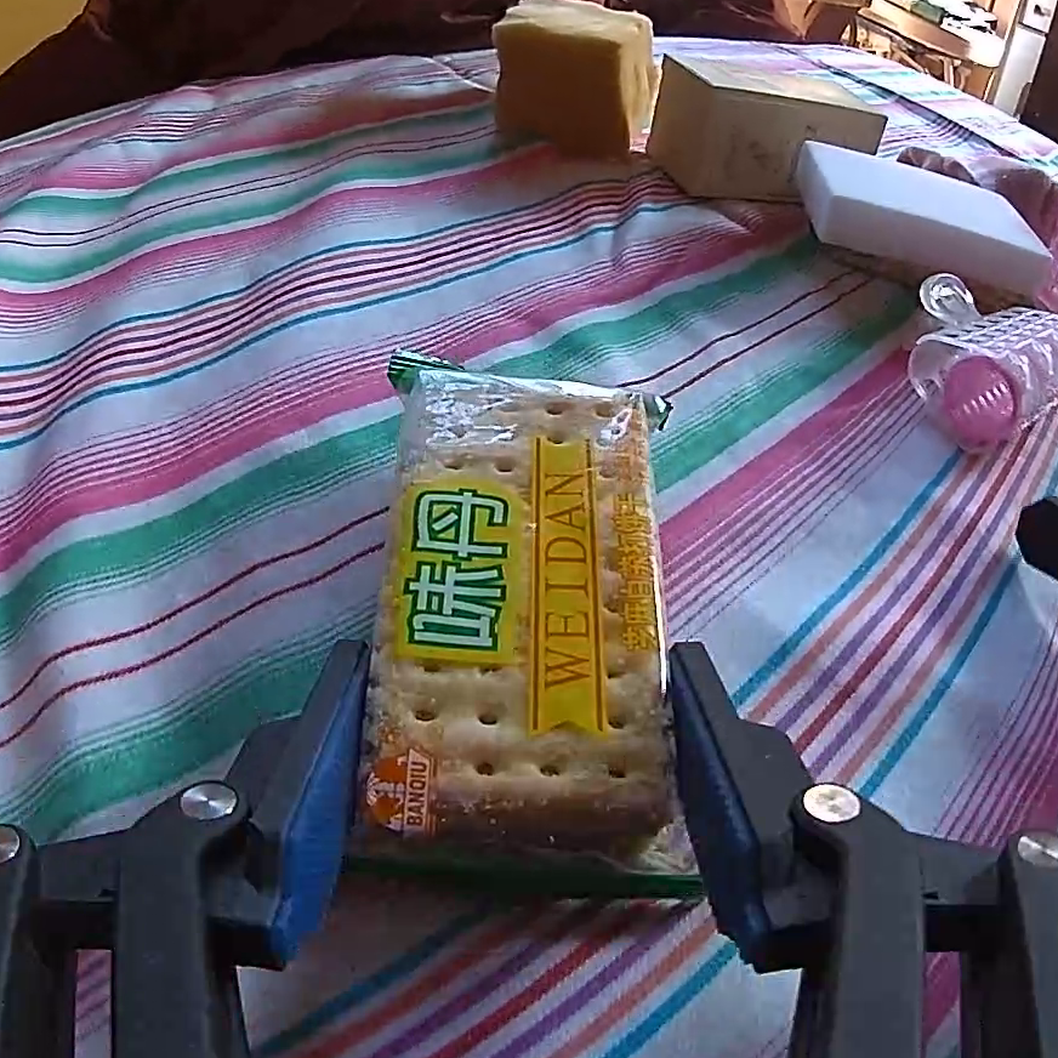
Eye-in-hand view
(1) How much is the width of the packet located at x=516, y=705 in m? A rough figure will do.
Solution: I'd put it at 0.04 m.
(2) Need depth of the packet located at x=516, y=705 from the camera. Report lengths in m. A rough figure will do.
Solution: Close to 0.11 m.
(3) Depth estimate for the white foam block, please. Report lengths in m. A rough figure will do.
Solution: 0.23 m or so.
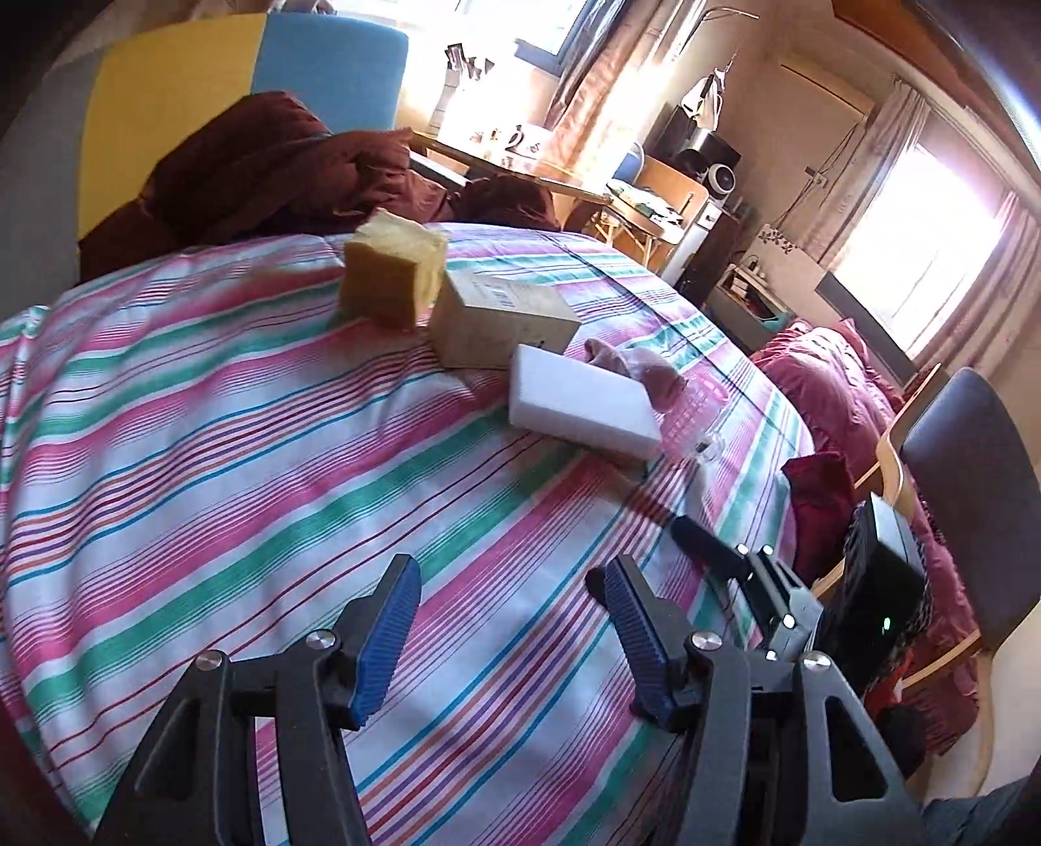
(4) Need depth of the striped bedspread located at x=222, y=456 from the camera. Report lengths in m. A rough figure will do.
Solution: Close to 0.16 m.
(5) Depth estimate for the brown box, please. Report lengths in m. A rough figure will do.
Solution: 0.24 m or so.
